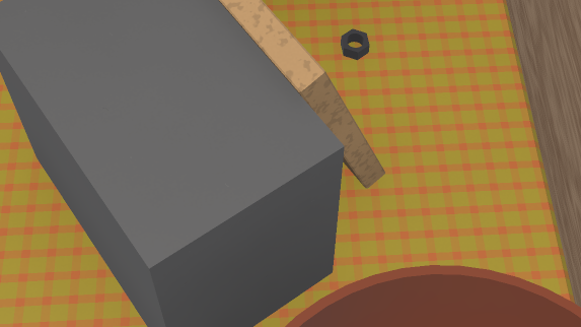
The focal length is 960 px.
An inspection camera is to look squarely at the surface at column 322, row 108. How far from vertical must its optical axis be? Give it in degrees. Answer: 90
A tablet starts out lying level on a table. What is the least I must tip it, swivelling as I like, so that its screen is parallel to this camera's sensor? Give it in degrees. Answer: 30
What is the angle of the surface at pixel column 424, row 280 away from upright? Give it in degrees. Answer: 1
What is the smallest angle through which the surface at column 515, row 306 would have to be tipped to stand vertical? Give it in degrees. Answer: 1
